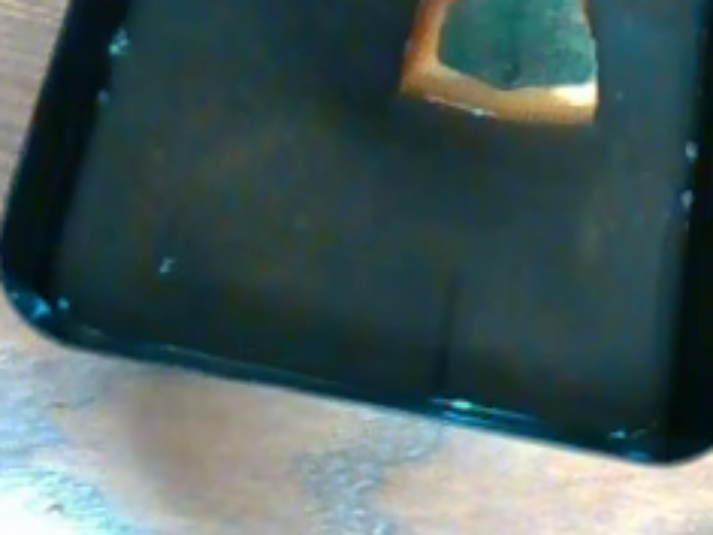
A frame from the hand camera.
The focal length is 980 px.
depth from camera for the spot at <373, 258> The scene depth at the spot at <373, 258> is 27.9 centimeters.
What's the range from the camera to the rectangular tray near <249, 179>? The rectangular tray near <249, 179> has a depth from the camera of 27.9 centimeters.
So how far away from us is the spot at <394, 80> in this picture? In this image, the depth of the spot at <394, 80> is roughly 29.0 centimeters.
